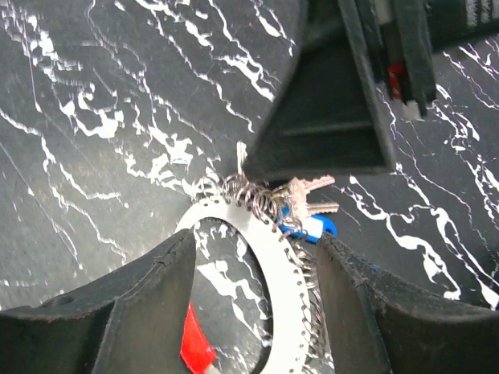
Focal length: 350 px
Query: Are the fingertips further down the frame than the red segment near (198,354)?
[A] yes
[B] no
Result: [B]
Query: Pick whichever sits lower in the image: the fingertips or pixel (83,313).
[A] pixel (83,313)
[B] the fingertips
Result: [A]
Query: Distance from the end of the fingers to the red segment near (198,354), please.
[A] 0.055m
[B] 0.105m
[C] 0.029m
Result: [B]
